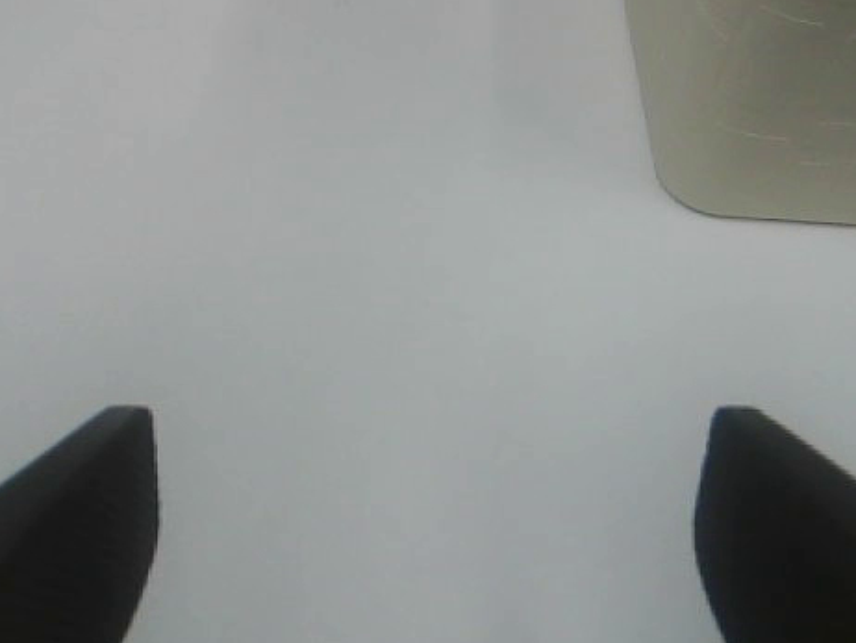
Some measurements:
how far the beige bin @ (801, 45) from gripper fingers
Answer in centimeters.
~29.4 centimeters
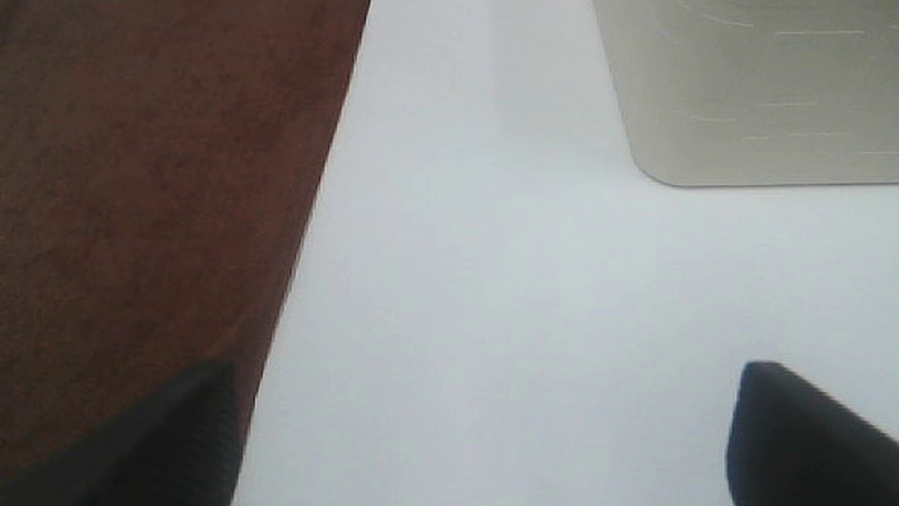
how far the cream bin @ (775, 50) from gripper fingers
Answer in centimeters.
~30.1 centimeters
